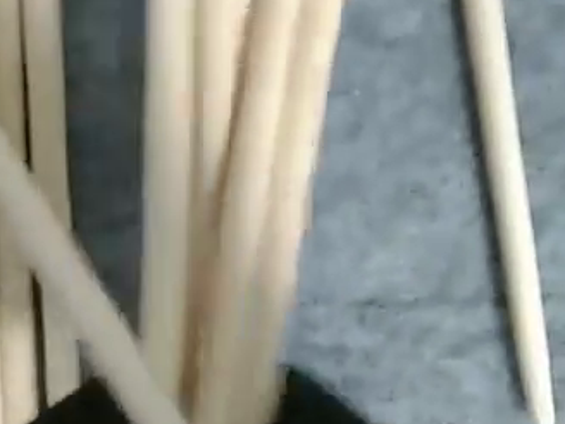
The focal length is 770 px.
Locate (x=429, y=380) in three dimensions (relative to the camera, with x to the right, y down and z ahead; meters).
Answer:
(0.026, 0.030, 0.142)

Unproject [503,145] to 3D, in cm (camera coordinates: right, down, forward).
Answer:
(3.6, -1.1, 13.0)

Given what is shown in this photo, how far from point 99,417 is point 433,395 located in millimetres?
65

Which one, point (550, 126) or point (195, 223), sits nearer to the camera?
point (195, 223)

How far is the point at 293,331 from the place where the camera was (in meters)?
0.14

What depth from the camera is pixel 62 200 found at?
0.12 metres

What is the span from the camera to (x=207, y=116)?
10.5 cm

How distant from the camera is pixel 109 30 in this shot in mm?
121

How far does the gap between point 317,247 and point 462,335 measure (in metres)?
0.03

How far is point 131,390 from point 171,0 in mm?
54

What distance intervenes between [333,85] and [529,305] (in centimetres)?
5.2

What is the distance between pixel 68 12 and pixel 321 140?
0.148ft

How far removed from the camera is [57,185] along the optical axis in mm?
123

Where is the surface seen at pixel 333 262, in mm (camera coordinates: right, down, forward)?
(9, 9, 135)

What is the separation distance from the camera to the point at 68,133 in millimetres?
125

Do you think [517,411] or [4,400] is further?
[517,411]

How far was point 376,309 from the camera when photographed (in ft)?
0.45

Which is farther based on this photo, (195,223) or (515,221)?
(515,221)

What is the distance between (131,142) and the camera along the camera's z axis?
0.13m

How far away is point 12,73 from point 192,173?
0.03 metres

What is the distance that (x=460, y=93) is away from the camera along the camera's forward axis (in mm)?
129
